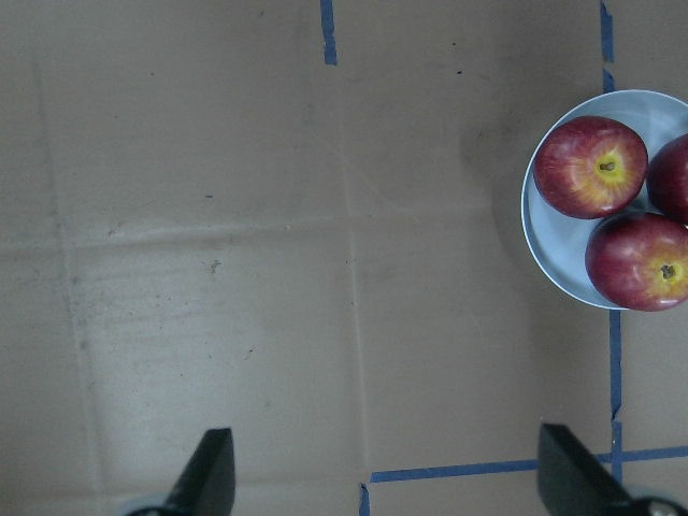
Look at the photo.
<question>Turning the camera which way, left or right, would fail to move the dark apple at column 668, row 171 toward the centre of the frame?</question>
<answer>left</answer>
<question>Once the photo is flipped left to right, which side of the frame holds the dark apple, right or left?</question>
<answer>left</answer>
